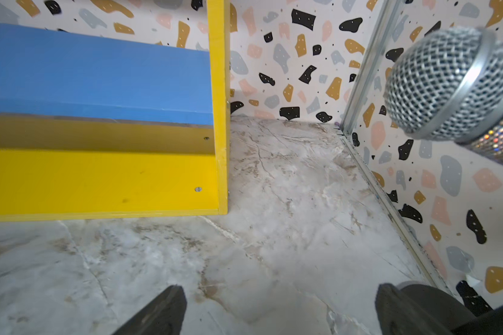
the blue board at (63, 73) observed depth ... 20 cm
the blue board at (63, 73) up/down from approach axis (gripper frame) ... up: 9 cm
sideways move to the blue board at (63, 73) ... left: 22 cm
